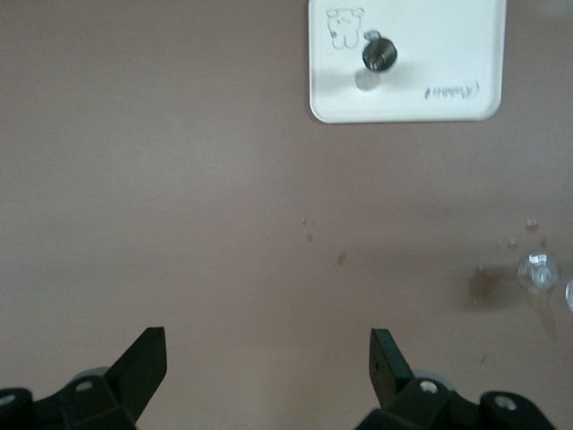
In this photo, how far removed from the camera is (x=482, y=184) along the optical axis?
58.4 cm

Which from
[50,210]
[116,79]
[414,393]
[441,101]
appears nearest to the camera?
[414,393]

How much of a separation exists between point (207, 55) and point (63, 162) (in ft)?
1.086

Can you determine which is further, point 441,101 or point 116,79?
point 116,79

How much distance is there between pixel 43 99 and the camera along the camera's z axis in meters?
0.625

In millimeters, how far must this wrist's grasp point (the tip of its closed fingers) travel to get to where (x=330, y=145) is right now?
478

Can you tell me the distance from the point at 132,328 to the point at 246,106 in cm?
46.9

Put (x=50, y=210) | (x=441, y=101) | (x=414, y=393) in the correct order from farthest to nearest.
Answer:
(x=50, y=210) > (x=441, y=101) > (x=414, y=393)

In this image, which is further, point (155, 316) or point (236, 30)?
point (155, 316)

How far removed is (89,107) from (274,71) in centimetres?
33.9

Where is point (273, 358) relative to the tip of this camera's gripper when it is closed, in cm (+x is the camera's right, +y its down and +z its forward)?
(-1.9, 20.0, 48.5)

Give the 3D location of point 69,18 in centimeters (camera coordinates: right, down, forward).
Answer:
(-38.6, -35.2, 60.4)

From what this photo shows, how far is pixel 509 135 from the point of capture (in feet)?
1.874

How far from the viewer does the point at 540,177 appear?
1.888 feet

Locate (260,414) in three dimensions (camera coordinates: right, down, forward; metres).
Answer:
(-0.055, 0.377, 0.665)

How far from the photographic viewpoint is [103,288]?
65.9cm

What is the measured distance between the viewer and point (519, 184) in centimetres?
57.9

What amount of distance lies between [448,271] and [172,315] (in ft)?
1.675

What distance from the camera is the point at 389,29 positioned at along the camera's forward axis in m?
0.565

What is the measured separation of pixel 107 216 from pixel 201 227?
18.0 cm

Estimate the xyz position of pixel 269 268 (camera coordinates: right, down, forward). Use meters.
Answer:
(-0.037, 0.090, 0.630)

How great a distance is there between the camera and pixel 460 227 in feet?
1.953

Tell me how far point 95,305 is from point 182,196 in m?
0.278

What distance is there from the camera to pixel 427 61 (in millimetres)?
566

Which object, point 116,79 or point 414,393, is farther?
point 116,79

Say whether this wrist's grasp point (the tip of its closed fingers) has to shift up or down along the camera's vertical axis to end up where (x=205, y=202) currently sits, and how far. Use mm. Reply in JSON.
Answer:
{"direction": "up", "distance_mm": 93}

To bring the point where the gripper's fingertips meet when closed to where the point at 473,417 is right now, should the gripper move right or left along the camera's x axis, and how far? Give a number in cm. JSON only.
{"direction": "right", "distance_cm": 6.3}
